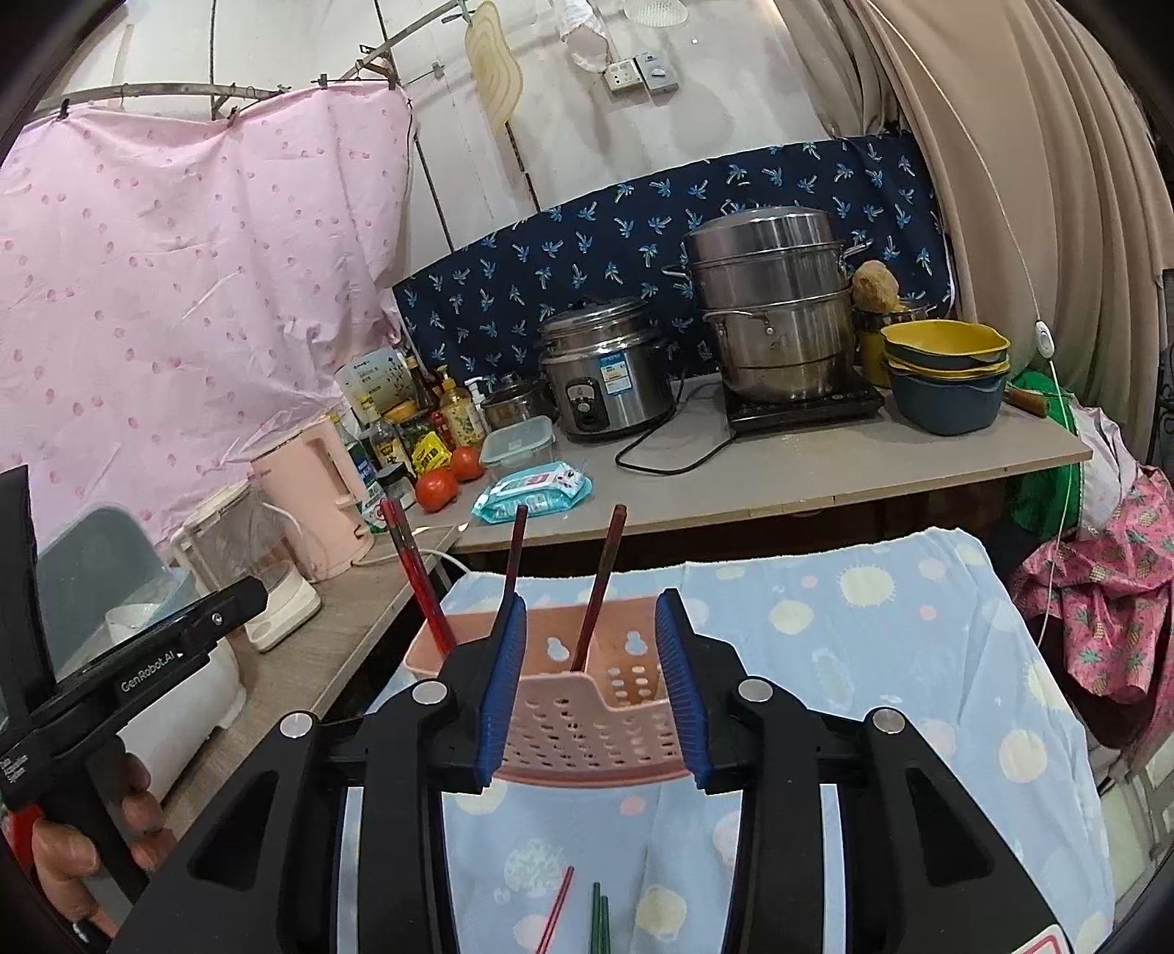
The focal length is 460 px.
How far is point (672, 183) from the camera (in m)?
0.86
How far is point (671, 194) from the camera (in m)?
0.87
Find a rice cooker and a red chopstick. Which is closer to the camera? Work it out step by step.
Rice cooker: pixel (605, 359), depth: about 83.0 cm
Red chopstick: pixel (605, 568), depth: about 28.1 cm
Comparison: 28.1 < 83.0
Answer: red chopstick
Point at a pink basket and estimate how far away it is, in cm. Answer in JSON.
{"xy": [596, 726], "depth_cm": 27.3}
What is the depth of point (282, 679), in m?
0.45
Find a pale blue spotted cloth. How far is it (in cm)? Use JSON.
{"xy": [910, 624], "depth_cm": 34.5}
